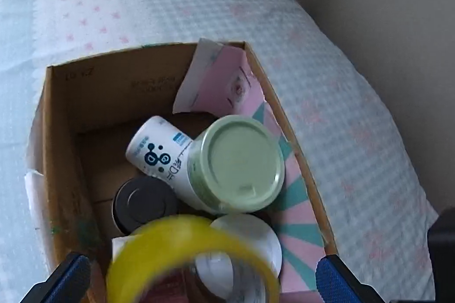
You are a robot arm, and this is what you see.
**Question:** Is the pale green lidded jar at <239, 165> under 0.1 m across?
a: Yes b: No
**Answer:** a

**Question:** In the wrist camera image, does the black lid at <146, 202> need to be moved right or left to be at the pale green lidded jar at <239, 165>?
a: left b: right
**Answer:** b

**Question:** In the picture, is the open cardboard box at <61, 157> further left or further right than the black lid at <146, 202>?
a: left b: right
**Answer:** a

